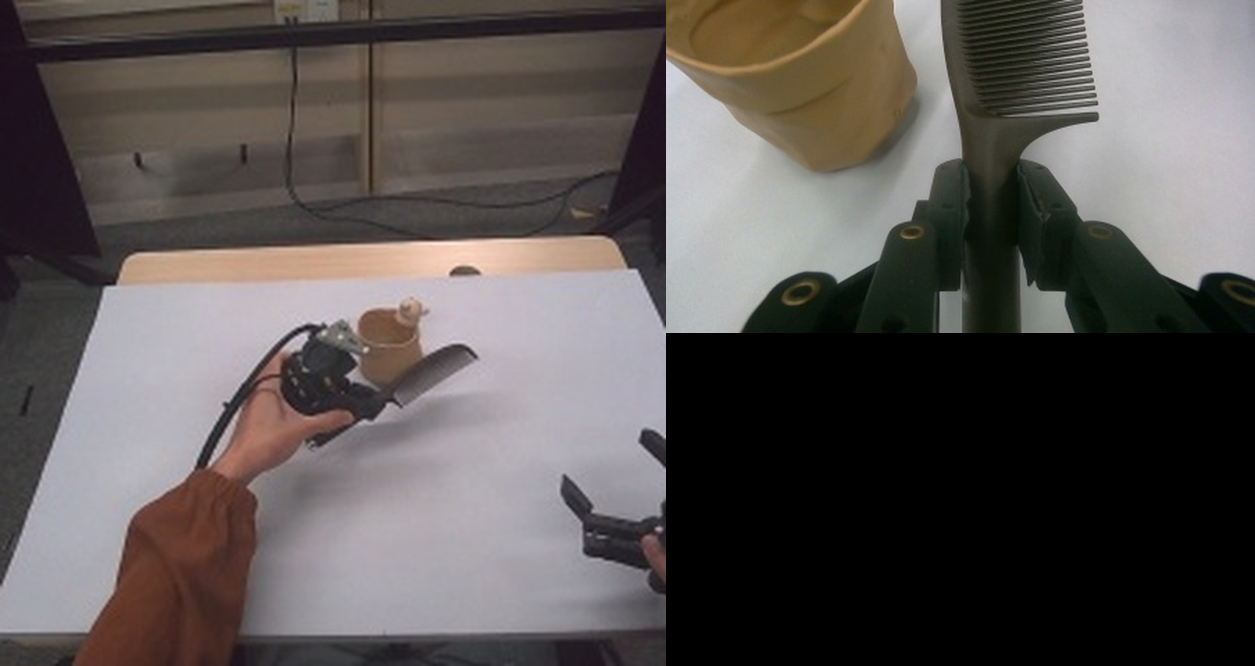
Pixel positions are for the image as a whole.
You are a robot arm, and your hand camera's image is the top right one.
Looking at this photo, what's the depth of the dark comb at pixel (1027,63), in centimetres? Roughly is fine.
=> It's roughly 9 cm from the lens.
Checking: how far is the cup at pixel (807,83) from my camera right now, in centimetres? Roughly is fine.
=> 10 cm or so.
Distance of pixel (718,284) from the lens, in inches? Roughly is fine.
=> It's 5 in away.
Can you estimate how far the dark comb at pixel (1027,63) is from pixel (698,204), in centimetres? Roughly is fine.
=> Close to 16 cm.
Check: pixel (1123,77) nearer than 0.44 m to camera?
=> yes
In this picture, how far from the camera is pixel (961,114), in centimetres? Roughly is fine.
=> Roughly 9 cm from the viewpoint.
